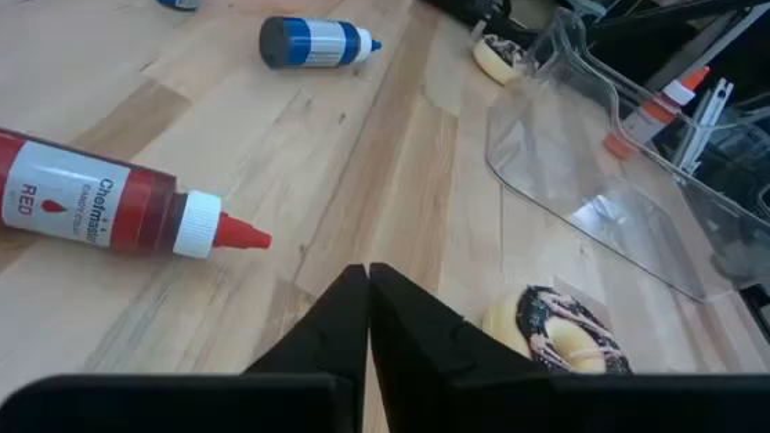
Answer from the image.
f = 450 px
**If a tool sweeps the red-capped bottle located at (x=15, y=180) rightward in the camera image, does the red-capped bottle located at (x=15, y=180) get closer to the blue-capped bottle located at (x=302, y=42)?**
yes

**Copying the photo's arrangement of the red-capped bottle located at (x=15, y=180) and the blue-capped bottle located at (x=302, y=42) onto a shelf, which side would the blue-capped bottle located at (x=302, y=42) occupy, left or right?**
right

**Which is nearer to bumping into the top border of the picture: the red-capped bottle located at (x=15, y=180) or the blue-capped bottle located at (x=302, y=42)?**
the blue-capped bottle

